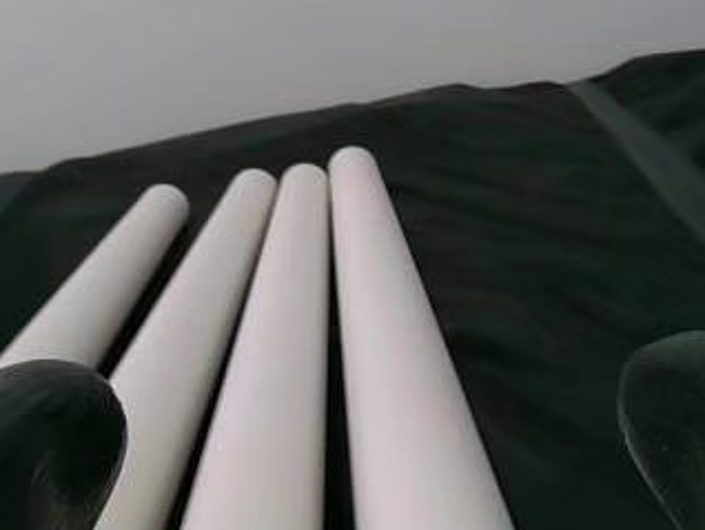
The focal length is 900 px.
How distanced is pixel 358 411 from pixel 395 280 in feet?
0.256

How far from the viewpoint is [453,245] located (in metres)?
0.388

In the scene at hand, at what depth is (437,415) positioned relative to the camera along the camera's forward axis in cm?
22.7

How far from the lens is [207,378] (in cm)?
28.7

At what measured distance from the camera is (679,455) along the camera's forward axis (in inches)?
3.62

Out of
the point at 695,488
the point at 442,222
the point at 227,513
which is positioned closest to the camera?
the point at 695,488

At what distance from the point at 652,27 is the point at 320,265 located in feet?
1.099

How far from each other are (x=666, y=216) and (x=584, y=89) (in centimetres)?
19.6

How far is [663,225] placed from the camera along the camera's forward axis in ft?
1.223

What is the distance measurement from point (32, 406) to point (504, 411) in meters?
0.216

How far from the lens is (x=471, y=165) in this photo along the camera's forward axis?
471mm

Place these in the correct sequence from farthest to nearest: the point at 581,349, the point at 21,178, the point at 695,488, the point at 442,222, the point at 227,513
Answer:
the point at 21,178 > the point at 442,222 > the point at 581,349 > the point at 227,513 > the point at 695,488

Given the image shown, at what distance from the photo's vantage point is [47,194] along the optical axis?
0.528 metres

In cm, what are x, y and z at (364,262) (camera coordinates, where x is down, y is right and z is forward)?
(-0.1, 0.4, 32.6)

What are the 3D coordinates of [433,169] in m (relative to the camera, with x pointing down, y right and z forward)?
(-0.050, 0.042, 0.475)

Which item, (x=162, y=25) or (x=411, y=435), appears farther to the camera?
(x=162, y=25)

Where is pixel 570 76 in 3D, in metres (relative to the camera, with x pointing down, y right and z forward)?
(-0.121, 0.139, 0.586)

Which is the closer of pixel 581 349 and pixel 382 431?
pixel 382 431

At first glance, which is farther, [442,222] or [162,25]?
[162,25]

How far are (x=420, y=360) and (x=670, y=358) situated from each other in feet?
0.546

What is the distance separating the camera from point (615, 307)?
1.061 ft

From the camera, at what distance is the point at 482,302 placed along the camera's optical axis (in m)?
0.341

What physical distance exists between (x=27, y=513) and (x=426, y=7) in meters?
0.539
